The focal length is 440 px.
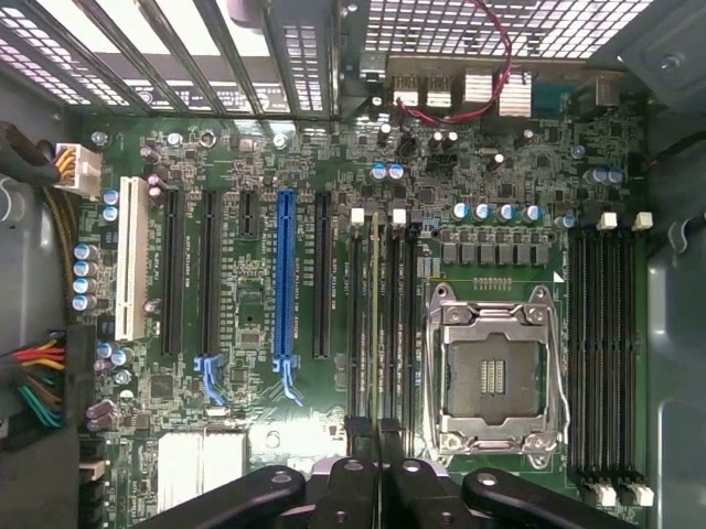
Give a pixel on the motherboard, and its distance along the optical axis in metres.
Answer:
(266, 321), 0.241 metres

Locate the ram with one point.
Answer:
(374, 314)

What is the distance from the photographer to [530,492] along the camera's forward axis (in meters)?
0.087

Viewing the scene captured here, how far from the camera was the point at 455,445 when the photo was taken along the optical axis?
0.238 meters

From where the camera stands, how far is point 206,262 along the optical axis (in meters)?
0.240

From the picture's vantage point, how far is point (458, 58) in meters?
0.213

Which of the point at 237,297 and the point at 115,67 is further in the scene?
the point at 237,297

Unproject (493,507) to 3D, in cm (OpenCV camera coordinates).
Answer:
(2.8, 4.8, 8.7)

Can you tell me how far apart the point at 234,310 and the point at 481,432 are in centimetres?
15.2

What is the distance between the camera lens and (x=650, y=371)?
24.7cm

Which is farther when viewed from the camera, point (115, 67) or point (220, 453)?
point (220, 453)

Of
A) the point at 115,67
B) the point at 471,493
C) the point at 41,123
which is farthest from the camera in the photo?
the point at 41,123

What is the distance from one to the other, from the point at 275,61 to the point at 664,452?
0.929 ft

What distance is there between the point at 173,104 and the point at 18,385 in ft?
0.508

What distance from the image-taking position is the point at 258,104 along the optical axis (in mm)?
228

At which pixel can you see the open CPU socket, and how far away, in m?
[493, 369], 0.242 m

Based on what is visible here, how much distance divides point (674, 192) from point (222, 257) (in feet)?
0.816

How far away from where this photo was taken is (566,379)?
0.245 m

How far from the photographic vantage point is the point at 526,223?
0.248m

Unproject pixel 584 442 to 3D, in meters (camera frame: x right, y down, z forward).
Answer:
(0.131, 0.098, 0.244)
